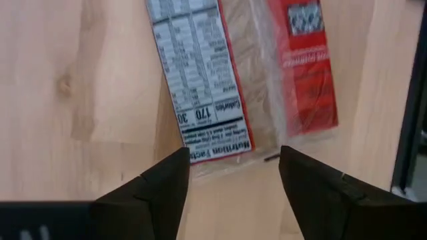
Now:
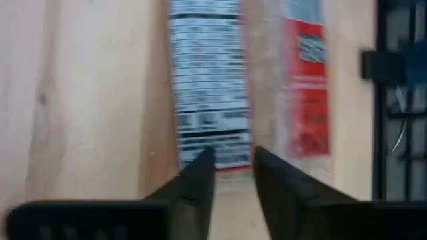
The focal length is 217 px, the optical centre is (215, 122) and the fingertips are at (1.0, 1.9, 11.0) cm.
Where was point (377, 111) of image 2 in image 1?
[423, 46]
